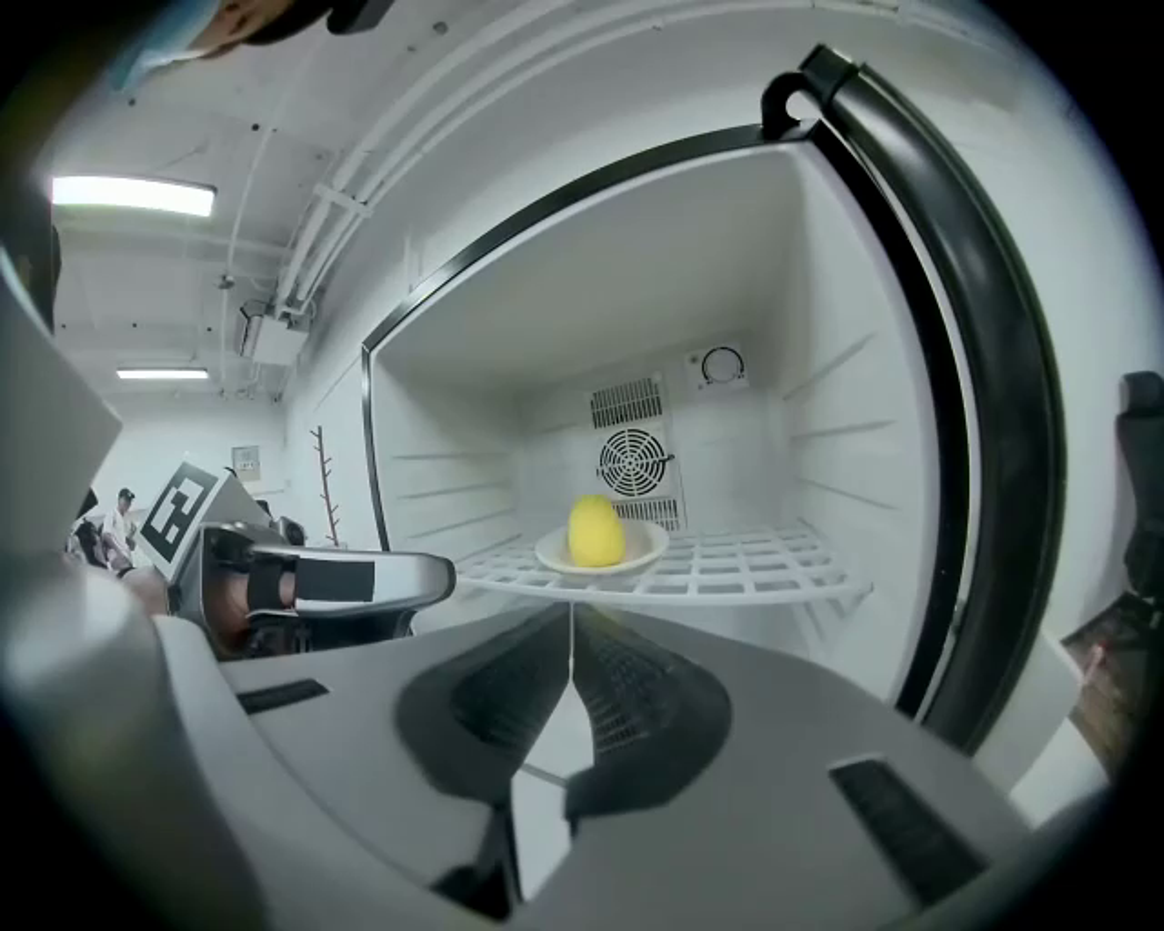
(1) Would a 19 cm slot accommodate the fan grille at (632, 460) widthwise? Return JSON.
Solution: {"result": true}
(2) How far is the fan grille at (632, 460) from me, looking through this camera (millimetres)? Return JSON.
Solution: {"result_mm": 322}
